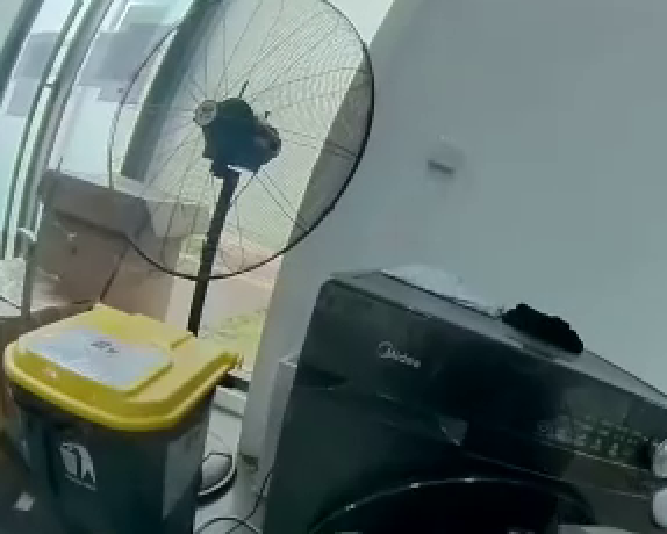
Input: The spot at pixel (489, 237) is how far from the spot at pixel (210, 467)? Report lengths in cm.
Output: 124.0 cm
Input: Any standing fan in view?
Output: Yes
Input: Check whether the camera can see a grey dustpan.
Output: No
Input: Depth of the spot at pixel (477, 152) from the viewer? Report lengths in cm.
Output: 109.2 cm
